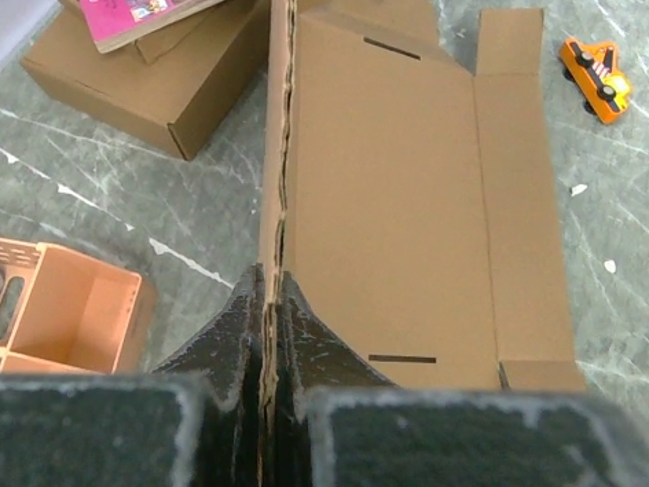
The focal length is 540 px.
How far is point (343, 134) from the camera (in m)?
0.408
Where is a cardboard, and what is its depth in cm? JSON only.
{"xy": [172, 101], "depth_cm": 47.8}
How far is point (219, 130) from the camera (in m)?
0.533
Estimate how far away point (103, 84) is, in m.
0.494
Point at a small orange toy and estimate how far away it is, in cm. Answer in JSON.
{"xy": [590, 65], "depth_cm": 48.9}
